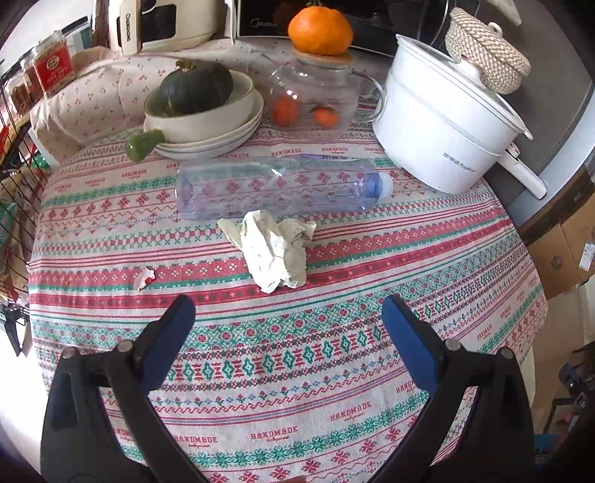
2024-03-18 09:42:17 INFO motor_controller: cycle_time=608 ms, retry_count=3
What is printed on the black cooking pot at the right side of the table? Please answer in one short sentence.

The cooking pot is white rather than black, and it bears a small line of dark lettering.

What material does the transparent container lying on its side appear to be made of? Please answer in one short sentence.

It appears to be made of clear plastic.

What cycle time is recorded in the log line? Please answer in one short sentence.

The recorded cycle time is 608 ms.

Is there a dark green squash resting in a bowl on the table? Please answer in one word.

Yes

From the viewpoint of this shot, is the crumpled white paper wad at (x=273, y=251) under 400mm away?

yep

